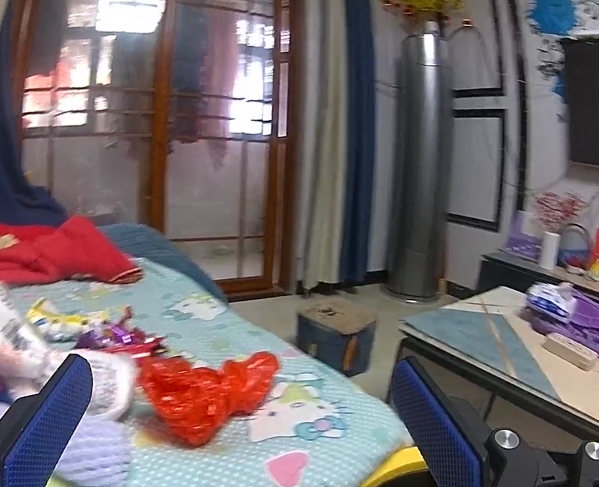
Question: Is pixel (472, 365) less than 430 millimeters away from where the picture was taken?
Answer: no

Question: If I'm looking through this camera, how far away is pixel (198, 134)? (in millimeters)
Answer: 2026 millimeters

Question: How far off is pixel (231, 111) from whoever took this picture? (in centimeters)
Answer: 210.8 centimeters

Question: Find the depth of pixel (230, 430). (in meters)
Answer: 0.280 meters

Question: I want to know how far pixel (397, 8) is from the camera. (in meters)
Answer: 2.397 meters

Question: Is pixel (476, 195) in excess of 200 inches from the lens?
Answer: no

